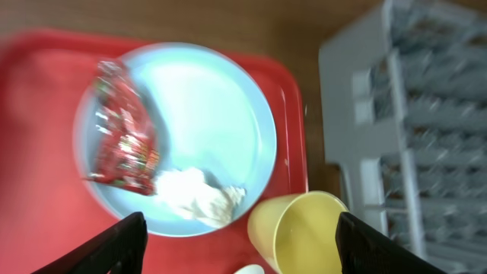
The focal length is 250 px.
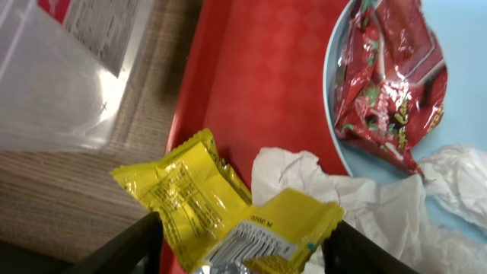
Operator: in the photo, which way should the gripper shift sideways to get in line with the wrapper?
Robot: right
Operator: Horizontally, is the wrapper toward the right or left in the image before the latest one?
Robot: left
